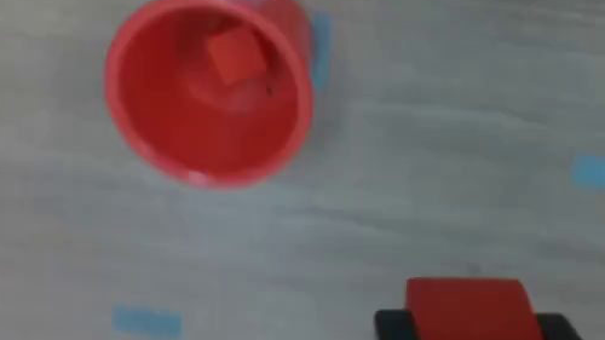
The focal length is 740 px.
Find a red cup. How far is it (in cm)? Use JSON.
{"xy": [205, 87], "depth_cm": 40.2}
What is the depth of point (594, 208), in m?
0.414
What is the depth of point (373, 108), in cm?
40.6
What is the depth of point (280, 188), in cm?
43.4
